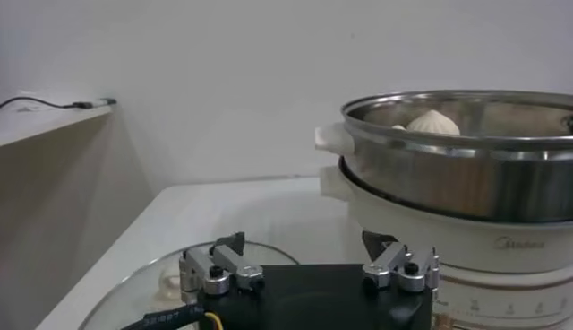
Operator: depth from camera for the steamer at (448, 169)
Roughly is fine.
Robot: 25 cm
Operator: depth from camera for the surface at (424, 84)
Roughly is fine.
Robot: 66 cm
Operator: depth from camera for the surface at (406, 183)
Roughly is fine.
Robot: 27 cm
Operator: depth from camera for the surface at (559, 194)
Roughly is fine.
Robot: 23 cm
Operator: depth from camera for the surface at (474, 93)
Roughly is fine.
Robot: 44 cm
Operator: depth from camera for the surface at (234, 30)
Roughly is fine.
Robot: 62 cm
